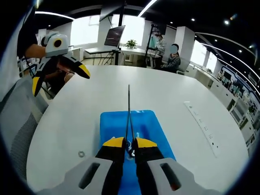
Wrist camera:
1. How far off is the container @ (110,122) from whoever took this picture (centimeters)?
19.0 centimeters, roughly.
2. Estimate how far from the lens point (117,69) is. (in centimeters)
About 56.5 centimeters.
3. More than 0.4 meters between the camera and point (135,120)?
no
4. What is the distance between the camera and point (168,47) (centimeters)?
Point (168,47) sits about 332.5 centimeters away.
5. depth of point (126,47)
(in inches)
The depth is 105.2 inches.
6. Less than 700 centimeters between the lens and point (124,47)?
yes
